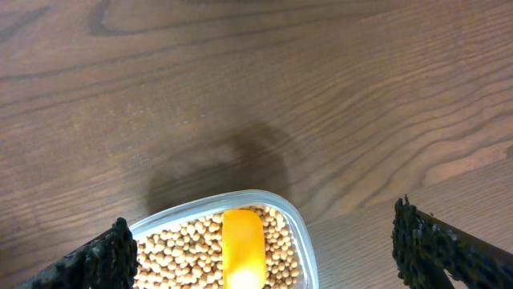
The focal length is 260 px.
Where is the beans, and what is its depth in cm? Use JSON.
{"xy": [184, 253], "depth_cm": 21.0}
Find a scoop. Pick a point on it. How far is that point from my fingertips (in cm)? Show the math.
Where the fingertips would meet: at (253, 238), depth ≈ 9.5 cm
Scoop: at (243, 246), depth ≈ 18.3 cm
Ahead = object depth - fingertip depth = 18.3 - 9.5 = 8.8 cm
Right of the fingertips ≈ -0.7 cm
Down from the fingertips ≈ 3.8 cm
Straight-line distance = sqrt(ahead^2 + right^2 + down^2) = sqrt(8.8^2 + (-0.7)^2 + 3.8^2) = 9.6 cm
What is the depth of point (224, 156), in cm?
26.8
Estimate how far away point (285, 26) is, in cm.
26.8
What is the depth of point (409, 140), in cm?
28.5
